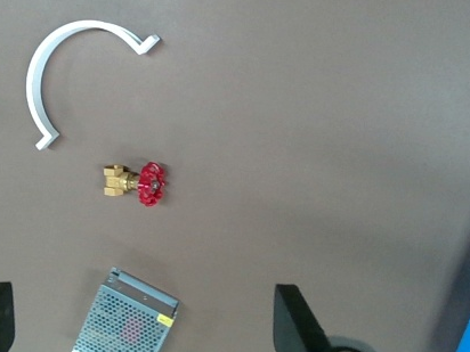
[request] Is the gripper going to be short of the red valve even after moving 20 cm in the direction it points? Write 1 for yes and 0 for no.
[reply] 1
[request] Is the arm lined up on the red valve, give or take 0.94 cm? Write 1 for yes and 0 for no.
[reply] 0
